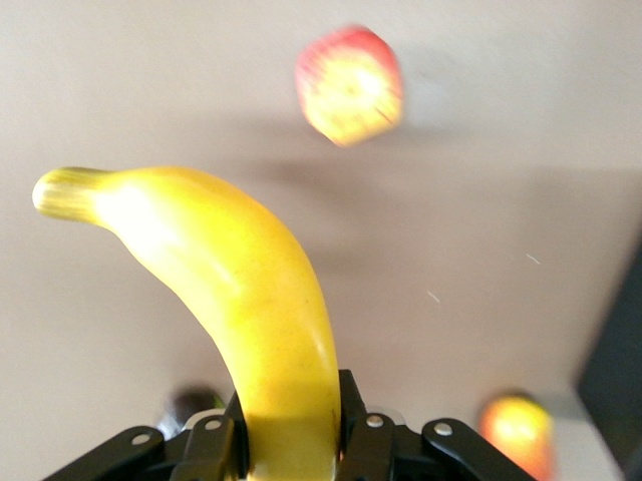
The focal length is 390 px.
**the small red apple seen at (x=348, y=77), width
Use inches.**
~2.4 in.

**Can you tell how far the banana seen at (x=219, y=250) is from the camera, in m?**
~0.103 m.

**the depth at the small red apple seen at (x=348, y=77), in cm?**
~22.7 cm.

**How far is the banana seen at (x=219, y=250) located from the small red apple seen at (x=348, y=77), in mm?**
~165 mm.

